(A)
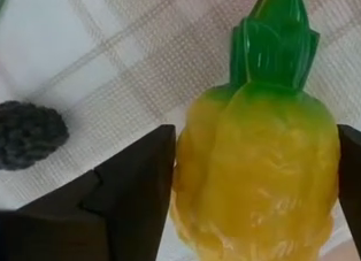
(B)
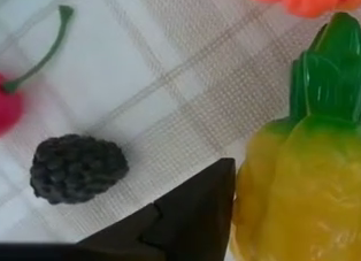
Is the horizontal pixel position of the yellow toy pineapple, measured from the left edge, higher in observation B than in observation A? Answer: yes
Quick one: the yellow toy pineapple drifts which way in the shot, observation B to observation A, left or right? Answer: left
